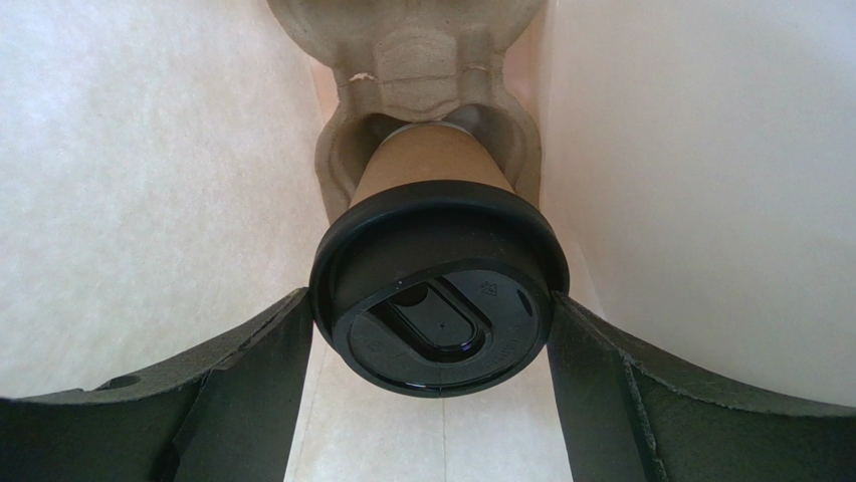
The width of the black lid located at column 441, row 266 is 8.2 centimeters.
